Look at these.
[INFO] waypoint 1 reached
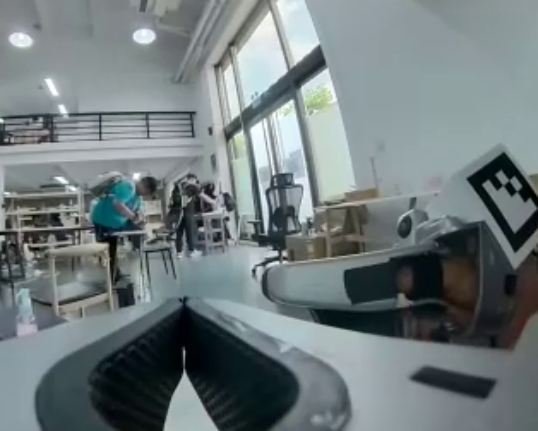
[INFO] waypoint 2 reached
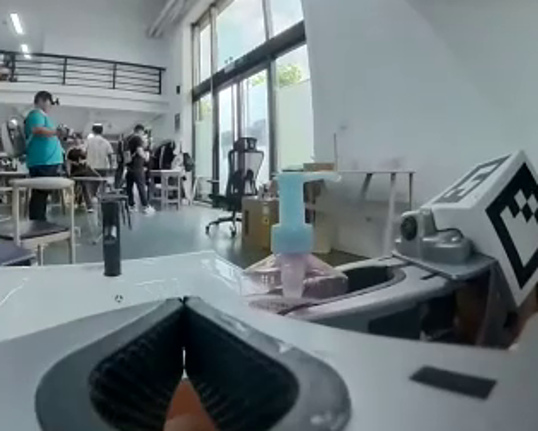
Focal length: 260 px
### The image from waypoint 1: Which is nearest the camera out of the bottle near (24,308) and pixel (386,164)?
the bottle near (24,308)

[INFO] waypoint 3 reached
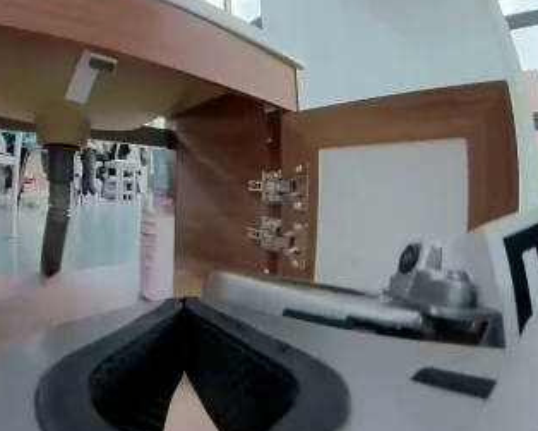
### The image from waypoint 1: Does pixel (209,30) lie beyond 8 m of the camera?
no

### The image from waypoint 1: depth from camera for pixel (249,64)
~4.50 m

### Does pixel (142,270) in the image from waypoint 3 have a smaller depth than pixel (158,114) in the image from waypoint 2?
yes

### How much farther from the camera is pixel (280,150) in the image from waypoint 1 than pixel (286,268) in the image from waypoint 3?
3.86 m

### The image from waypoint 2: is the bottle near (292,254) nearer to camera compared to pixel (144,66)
yes

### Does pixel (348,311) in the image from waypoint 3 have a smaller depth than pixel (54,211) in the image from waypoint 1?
yes

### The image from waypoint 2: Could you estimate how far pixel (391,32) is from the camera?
~2.02 m

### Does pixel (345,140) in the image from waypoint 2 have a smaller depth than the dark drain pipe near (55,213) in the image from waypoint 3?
no

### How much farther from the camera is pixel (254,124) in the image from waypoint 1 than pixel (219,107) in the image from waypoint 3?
4.24 m

